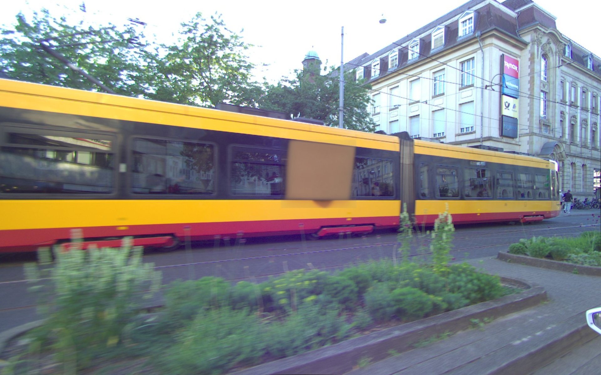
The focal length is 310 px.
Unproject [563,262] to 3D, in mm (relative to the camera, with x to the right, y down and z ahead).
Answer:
(4704, 1268, 5553)

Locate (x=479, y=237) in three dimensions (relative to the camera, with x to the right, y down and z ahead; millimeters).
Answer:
(5451, 1403, 9501)

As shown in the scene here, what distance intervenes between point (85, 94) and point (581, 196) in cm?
4741

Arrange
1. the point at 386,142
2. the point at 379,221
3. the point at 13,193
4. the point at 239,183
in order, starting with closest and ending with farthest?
the point at 13,193 → the point at 239,183 → the point at 386,142 → the point at 379,221

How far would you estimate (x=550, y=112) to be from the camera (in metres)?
35.0

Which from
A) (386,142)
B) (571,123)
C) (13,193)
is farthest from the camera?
(571,123)

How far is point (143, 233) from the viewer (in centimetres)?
649

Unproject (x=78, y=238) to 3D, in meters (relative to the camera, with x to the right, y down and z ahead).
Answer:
(-4.42, 0.93, 6.09)

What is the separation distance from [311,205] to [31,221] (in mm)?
6046

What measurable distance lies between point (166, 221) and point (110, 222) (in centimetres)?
104

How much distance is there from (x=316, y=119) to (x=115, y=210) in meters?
5.84

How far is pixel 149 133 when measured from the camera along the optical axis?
6.67m

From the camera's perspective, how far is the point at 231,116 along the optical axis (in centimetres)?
754

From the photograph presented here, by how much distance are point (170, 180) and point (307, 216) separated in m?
3.64

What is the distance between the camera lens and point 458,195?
12.1m

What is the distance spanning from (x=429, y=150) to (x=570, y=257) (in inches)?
237

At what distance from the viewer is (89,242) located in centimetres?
605

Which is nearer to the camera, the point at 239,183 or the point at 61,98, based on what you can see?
the point at 61,98

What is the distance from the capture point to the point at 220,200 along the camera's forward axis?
289 inches

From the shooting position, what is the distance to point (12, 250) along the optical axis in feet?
21.5

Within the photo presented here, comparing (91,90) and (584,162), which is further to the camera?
(584,162)

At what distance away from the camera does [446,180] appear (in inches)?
551
